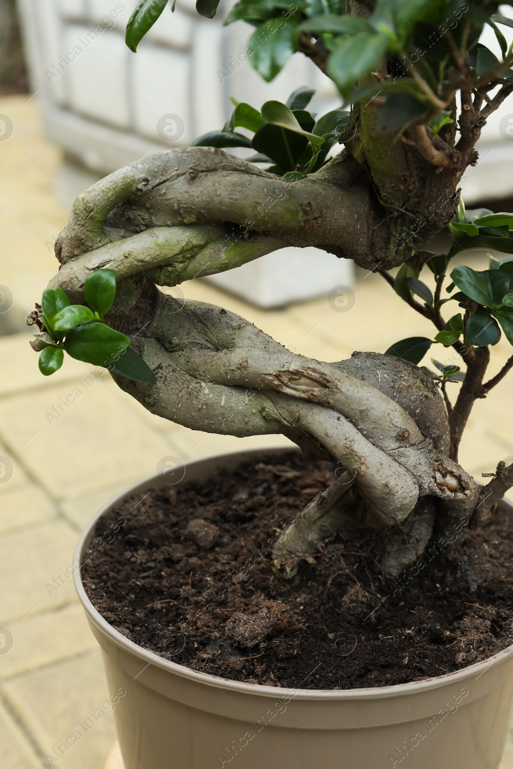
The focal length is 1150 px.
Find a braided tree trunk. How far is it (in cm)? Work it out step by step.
Position in the image: (257, 369)
Edge pixels: (161, 154), (434, 519)
Size in pixels = sqrt((434 - 161)**2 + (519 - 154)**2) = 456 px
True size ~ 24.1 cm
Distance from the camera = focal length * true size / size in pixels = 1150 * 24.1 / 456 = 60.8 cm
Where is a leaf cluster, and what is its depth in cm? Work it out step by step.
Position in the image: (87, 331)
Edge pixels: (42, 295), (153, 383)
Size in pixels = sqrt((153 - 42)**2 + (383 - 295)**2) = 142 px
True size ~ 6.7 cm
Distance from the camera = focal length * true size / size in pixels = 1150 * 6.7 / 142 = 54.3 cm
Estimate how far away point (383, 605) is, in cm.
65.0
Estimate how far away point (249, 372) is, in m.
0.602
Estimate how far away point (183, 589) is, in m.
0.660
